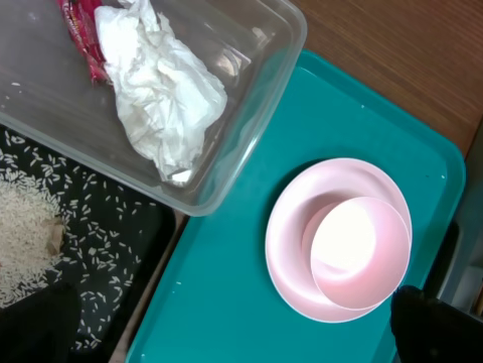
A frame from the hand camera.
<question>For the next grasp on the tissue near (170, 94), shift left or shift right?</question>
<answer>Left.</answer>
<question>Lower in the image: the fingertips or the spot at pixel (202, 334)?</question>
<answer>The spot at pixel (202, 334).</answer>
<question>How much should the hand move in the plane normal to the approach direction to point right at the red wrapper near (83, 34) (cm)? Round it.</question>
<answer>Left: 13 centimetres, then up: 6 centimetres.</answer>
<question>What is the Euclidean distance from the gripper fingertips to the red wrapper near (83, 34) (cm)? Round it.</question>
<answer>Approximately 27 centimetres.</answer>
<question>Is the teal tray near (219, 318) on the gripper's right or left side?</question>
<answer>Left.</answer>
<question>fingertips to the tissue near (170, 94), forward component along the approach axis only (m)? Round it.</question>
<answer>Approximately 0.23 metres.</answer>
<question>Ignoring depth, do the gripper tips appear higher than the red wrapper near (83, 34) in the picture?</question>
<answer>No.</answer>
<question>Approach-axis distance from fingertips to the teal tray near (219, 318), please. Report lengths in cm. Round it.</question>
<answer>Approximately 19 centimetres.</answer>
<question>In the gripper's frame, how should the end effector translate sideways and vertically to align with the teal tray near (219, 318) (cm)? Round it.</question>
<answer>Left: 2 centimetres, then down: 22 centimetres.</answer>
